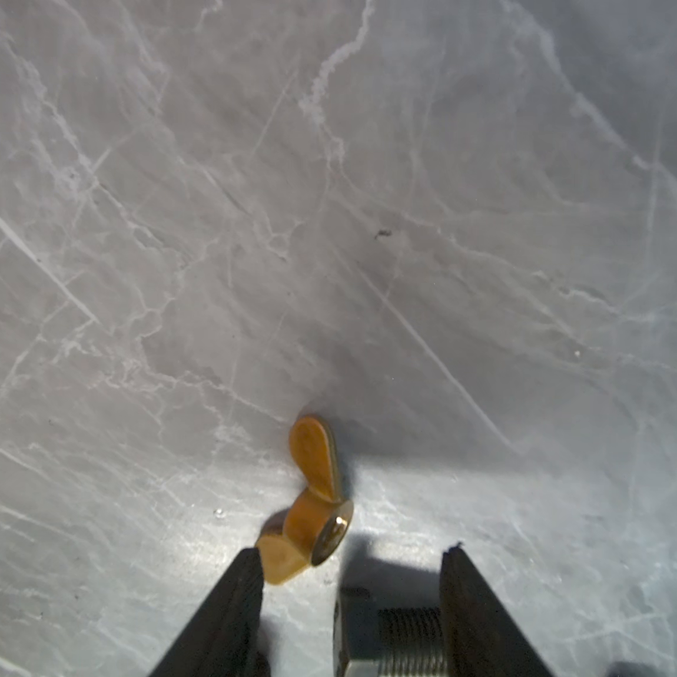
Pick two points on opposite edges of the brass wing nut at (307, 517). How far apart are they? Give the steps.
True size ≈ 4.3 cm
Edge pixels: (289, 579), (332, 436)
Size in the image = sqrt((332 - 289)^2 + (579 - 436)^2) = 149 px
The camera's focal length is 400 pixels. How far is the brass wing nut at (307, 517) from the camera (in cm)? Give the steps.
Depth = focal length * true size / size in the image = 400 * 4.3 / 149 = 11.5 cm
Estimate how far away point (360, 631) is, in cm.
10.7
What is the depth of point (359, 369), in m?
0.115
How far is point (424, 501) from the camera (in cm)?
12.0
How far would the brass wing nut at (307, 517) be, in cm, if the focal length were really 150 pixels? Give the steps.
Depth = focal length * true size / size in the image = 150 * 4.3 / 149 = 4.3 cm
